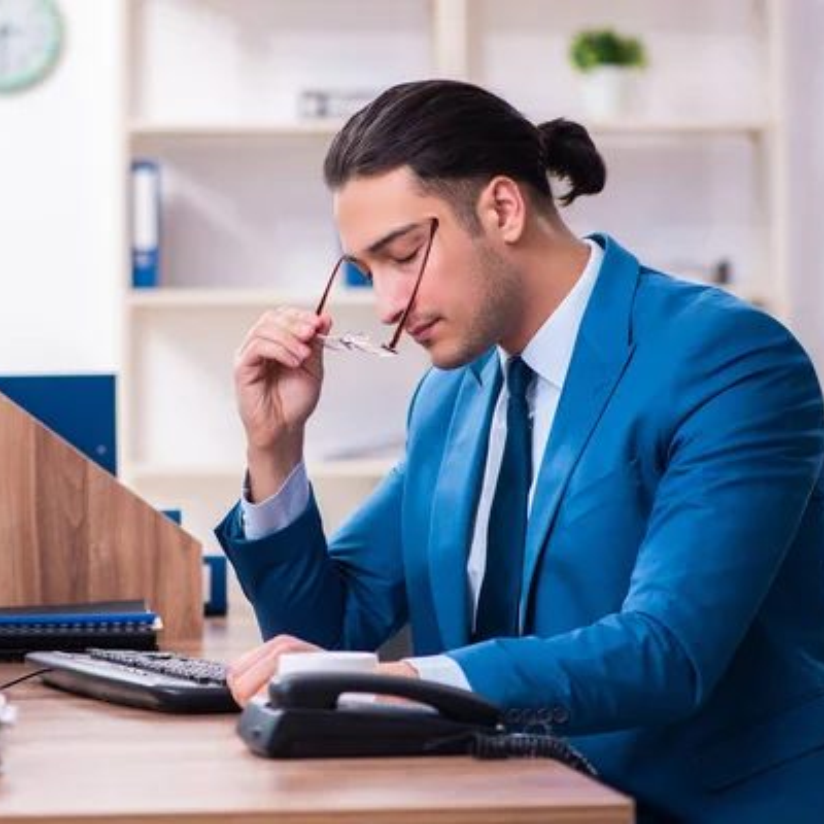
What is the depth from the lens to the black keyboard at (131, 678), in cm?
317.3
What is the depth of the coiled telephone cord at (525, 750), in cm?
249.4
